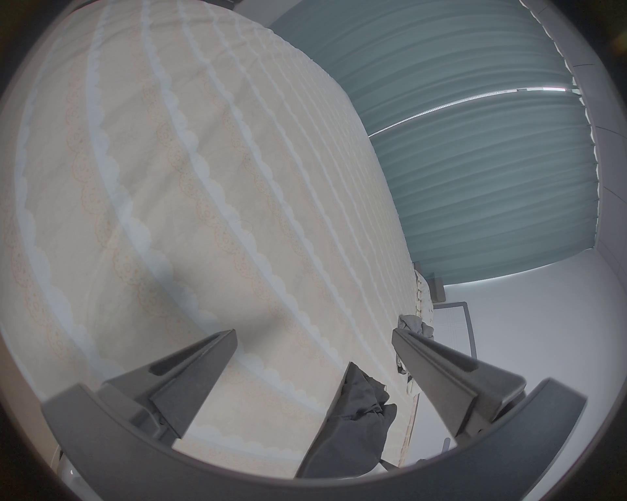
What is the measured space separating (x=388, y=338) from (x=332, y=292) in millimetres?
351

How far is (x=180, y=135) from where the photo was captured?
11.2 centimetres

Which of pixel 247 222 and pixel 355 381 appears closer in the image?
pixel 247 222

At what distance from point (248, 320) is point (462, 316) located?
179.3 cm

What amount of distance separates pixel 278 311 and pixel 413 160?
1548mm

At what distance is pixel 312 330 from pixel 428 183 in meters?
1.55

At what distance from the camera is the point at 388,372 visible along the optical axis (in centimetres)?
43.1

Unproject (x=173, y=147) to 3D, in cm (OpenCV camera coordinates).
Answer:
(-12.2, -9.1, 10.8)

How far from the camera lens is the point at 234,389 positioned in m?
0.11

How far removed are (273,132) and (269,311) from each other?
0.794 ft

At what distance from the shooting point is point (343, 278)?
11.64 inches

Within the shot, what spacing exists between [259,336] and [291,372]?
2.56 inches

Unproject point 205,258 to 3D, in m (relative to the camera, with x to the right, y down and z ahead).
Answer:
(-0.087, 0.006, 0.124)

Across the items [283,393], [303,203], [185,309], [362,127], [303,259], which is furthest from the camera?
[362,127]

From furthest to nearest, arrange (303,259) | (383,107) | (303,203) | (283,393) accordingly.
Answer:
(383,107), (303,203), (303,259), (283,393)

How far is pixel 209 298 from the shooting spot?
0.12m

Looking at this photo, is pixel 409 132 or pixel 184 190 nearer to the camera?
pixel 184 190

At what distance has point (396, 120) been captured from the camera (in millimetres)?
1057

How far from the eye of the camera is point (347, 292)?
29.7 cm

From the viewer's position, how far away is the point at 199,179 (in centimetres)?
12.7

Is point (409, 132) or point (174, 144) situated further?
point (409, 132)

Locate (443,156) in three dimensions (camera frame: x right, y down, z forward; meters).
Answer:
(1.043, -0.756, 1.037)

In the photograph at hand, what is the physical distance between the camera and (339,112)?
1.831 feet
